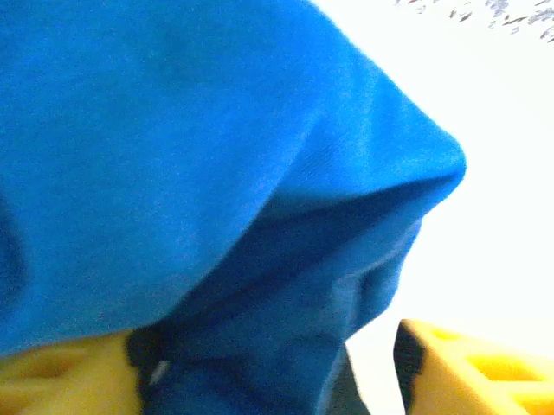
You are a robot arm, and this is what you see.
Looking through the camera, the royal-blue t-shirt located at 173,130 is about 5.7 centimeters away.
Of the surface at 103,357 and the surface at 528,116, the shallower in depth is the surface at 103,357.
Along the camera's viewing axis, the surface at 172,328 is 8.1 centimeters out.
